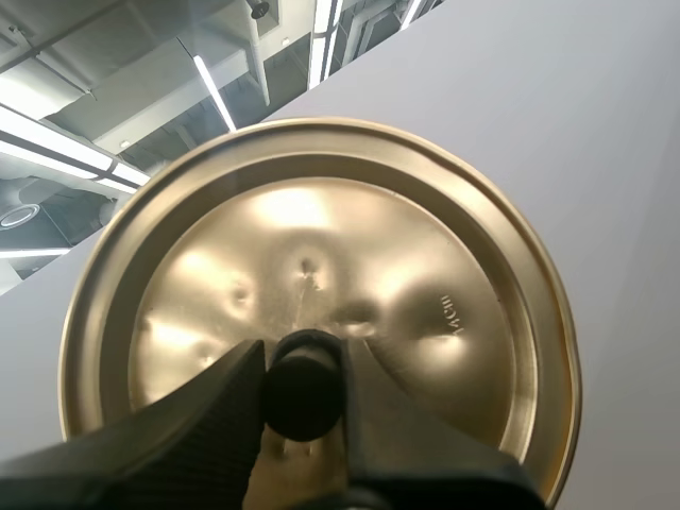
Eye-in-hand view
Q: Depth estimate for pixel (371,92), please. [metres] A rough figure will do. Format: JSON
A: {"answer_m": 0.48}
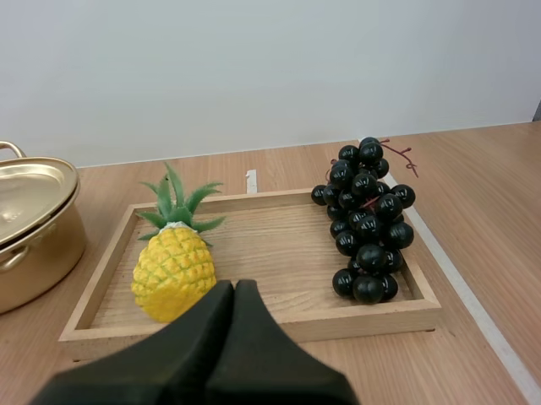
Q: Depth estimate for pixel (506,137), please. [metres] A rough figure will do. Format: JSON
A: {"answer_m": 0.45}
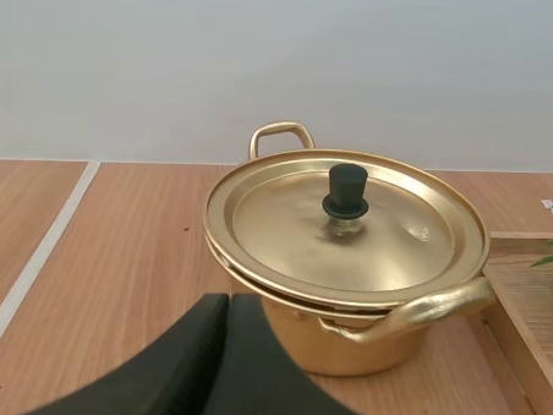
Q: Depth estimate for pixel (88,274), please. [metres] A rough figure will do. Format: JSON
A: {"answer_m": 0.34}
